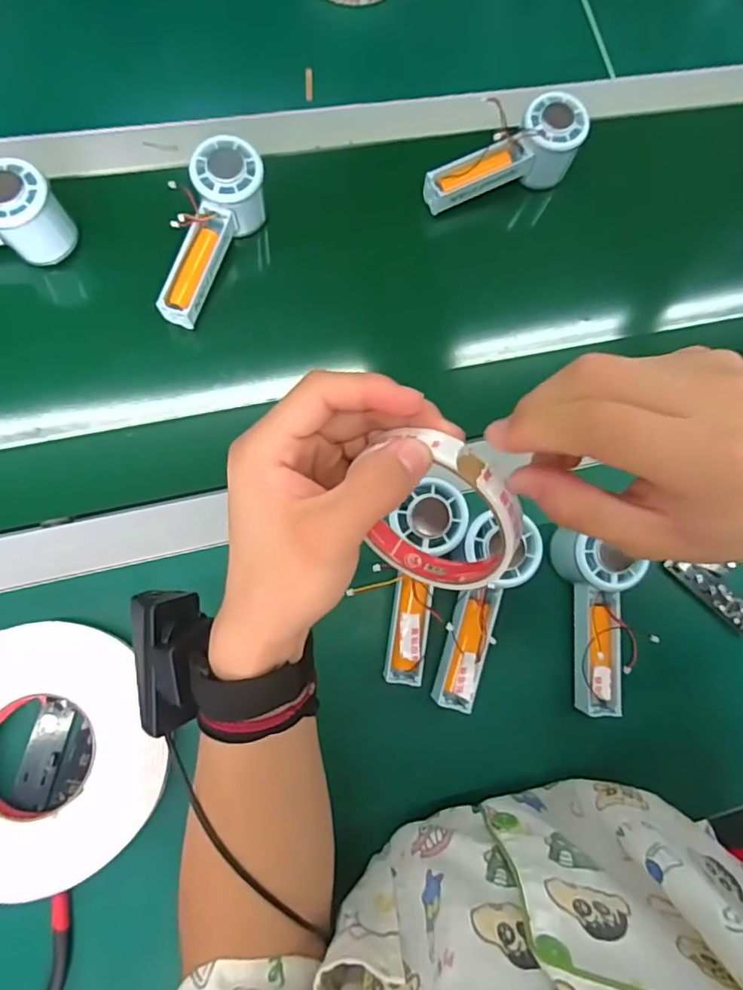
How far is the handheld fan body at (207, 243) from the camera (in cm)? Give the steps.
Edge pixels: (243, 139), (186, 328)
Real span: about 16.7 cm
Span in the image = sqrt((243 - 186)^2 + (328 - 139)^2) = 197 px
Focal length: about 570 px
Depth = focal length * real span / span in the image = 570 * 16.7 / 197 = 48.3 cm
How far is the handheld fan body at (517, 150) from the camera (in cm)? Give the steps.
Edge pixels: (430, 214), (586, 107)
Real span: about 17.3 cm
Span in the image = sqrt((586 - 430)^2 + (214 - 107)^2) = 189 px
Depth = focal length * real span / span in the image = 570 * 17.3 / 189 = 52.2 cm
